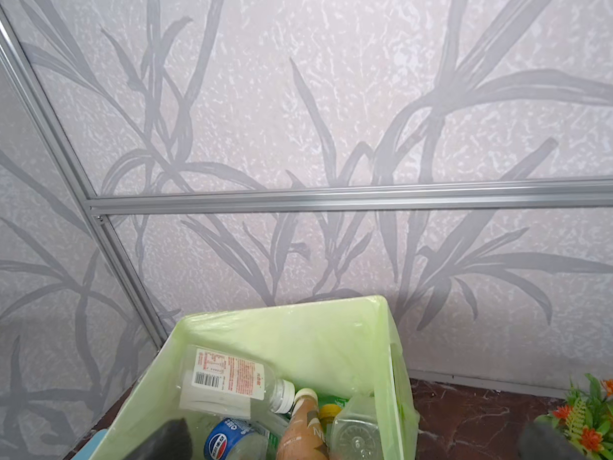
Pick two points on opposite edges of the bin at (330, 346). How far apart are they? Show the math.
Actual size ≈ 30.1 cm
Edge pixels: (121, 409), (414, 406)
Apparent size = √((414 − 121)² + (409 − 406)²) = 293 px
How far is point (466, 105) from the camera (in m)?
0.48
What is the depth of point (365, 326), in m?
0.46
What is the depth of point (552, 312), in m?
0.59
